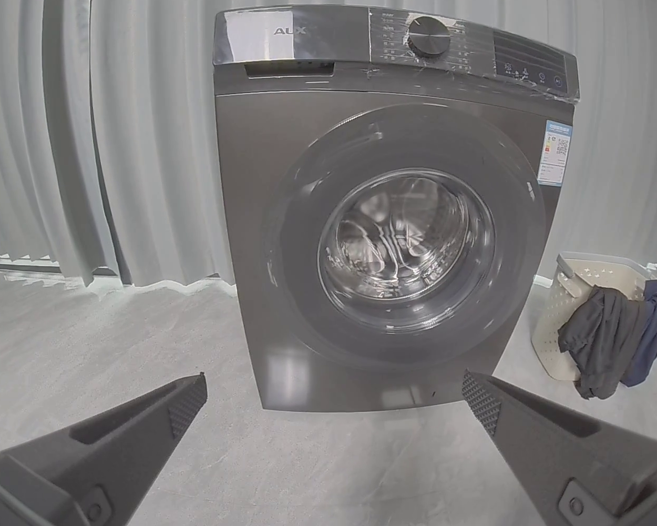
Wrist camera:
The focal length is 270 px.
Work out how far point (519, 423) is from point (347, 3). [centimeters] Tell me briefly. distance from point (519, 423) to point (347, 3) is roughly 109.1 cm
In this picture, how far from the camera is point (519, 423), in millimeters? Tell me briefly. Seen from the camera, point (519, 423) lies at a depth of 65 mm.
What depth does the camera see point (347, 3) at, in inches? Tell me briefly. Point (347, 3) has a depth from the camera of 26.5 in.
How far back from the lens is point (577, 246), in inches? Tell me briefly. Looking through the camera, point (577, 246) is about 44.9 in away.
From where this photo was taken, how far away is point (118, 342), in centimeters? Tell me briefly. From where the picture was taken, point (118, 342) is about 83.7 cm away.
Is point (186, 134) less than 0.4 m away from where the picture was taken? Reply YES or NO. NO.
